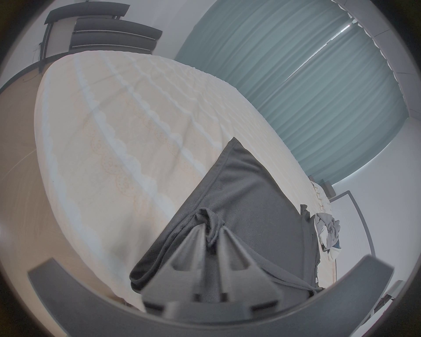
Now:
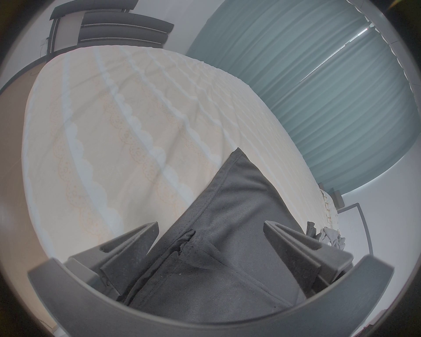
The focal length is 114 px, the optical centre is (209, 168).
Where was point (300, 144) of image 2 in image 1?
[287, 140]
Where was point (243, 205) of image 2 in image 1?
[243, 180]
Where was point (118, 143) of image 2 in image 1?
[144, 128]
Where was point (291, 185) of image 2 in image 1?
[281, 172]
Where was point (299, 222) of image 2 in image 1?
[292, 202]
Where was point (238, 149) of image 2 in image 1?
[234, 138]
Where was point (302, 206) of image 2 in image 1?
[293, 191]
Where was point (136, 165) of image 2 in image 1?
[161, 145]
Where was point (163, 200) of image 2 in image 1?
[184, 171]
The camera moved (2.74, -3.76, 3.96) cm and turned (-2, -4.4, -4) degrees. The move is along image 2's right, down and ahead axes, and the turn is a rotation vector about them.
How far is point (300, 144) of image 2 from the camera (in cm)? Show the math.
Same point in image 1: (287, 140)
Lens distortion: too large to triangulate
Estimated depth ~ 121.4 cm
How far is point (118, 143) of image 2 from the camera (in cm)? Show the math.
Same point in image 1: (144, 128)
Lens distortion: too large to triangulate
Estimated depth ~ 10.6 cm
